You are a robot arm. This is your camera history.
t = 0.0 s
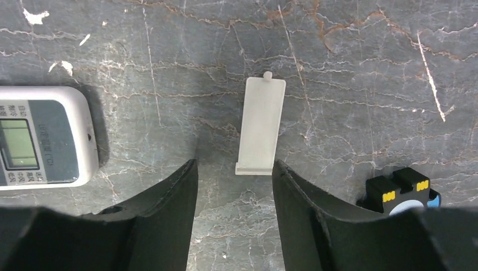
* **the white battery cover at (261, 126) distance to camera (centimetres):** 15
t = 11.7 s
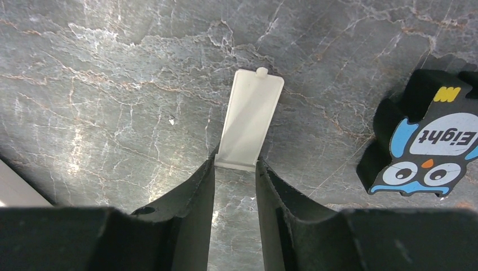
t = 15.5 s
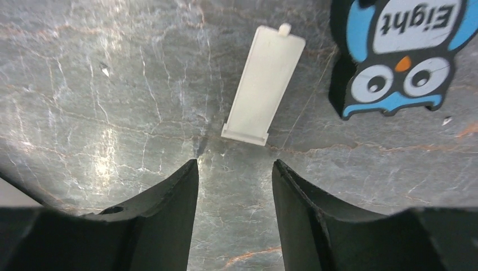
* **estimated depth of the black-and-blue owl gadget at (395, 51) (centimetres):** 10
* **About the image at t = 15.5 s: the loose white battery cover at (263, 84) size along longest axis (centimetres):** 7
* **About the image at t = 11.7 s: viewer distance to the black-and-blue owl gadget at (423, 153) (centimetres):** 12
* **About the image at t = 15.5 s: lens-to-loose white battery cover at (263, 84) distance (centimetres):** 13
